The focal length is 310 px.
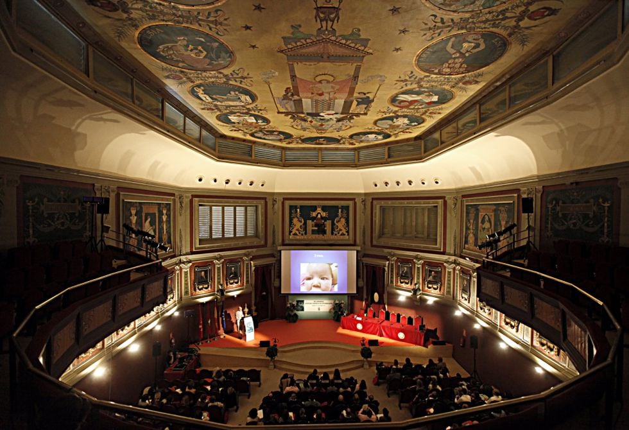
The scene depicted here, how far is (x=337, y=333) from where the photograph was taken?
15.1 metres

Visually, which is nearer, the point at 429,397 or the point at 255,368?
the point at 429,397

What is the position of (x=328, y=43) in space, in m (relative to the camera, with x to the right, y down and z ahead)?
(0.27, -3.25, 5.96)

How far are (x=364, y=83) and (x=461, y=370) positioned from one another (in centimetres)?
1154

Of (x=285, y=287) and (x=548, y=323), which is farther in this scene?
(x=285, y=287)

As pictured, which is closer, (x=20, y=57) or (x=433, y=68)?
(x=20, y=57)

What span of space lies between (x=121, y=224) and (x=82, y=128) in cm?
394

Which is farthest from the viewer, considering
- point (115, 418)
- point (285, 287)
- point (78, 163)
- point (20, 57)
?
point (285, 287)

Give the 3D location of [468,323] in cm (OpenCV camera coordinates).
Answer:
(614, 430, 1250)

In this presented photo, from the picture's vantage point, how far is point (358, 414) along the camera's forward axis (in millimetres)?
8383

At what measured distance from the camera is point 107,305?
6289 millimetres

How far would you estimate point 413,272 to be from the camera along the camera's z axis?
15039 mm

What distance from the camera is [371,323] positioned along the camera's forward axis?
1534 cm

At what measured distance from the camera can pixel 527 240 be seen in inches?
375

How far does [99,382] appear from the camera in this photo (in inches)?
321

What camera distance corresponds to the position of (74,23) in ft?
16.8

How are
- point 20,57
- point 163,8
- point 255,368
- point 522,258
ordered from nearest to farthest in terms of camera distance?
point 20,57 → point 163,8 → point 522,258 → point 255,368

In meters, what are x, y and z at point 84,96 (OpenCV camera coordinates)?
(-4.08, -2.10, 5.57)

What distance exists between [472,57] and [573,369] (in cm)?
747

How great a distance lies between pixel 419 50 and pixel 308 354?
39.3 feet

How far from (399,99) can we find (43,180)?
8979 millimetres

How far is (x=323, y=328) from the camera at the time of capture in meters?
15.6

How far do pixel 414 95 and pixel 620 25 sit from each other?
4.47 meters
